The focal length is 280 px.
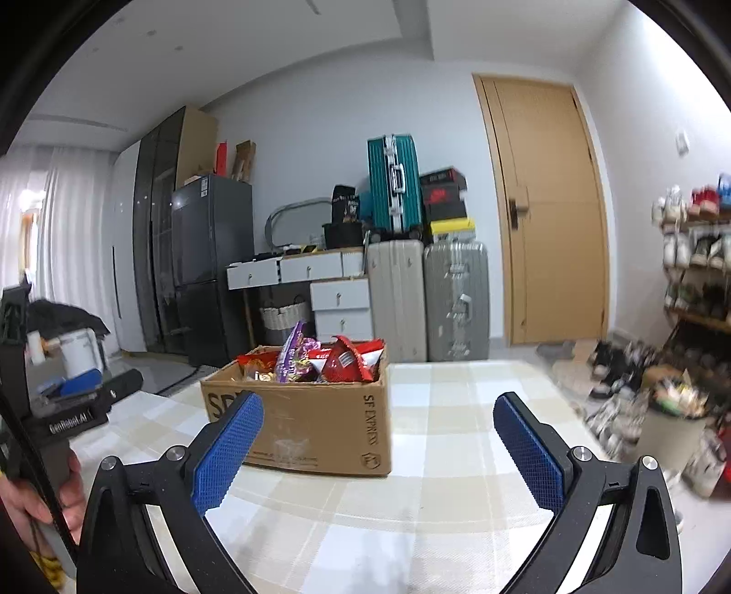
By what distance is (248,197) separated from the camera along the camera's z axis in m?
2.338

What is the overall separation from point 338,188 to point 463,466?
1932 mm

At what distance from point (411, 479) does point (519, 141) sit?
260.8 centimetres

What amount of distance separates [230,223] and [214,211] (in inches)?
8.27

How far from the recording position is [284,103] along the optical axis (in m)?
2.168

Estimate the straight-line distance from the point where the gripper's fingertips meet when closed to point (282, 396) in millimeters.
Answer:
162

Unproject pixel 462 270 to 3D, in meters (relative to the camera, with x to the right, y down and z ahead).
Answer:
(0.503, -0.274, 1.615)

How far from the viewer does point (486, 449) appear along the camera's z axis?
1.007 ft

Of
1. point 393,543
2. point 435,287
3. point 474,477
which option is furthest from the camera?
point 435,287

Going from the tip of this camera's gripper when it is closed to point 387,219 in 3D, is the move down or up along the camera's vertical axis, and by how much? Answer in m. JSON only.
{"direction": "up", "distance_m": 0.660}

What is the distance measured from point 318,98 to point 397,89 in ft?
2.563

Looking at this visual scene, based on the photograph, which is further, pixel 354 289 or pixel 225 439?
pixel 354 289

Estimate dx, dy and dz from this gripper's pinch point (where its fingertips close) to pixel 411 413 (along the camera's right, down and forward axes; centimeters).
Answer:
(5.0, 11.6, 29.0)

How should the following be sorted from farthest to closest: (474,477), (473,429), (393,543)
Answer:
(473,429), (474,477), (393,543)

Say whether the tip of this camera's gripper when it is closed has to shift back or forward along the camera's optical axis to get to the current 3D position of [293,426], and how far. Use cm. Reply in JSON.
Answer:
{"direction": "forward", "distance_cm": 13.1}

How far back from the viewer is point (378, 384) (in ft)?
0.821

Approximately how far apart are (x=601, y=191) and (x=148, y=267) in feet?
15.154

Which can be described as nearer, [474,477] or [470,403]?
[474,477]

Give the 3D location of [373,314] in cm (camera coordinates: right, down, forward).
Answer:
(-3.2, -0.9, 181.0)

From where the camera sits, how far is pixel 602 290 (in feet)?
6.406

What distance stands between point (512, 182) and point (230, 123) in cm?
304.0

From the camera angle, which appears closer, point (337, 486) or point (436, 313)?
point (337, 486)

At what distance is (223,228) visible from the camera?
6.760ft

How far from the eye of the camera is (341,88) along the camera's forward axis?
204.2cm

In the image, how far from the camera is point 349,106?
207.5 cm

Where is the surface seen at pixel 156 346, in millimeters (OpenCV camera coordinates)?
(-2491, 342, 2408)

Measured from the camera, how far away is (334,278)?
71.91 inches
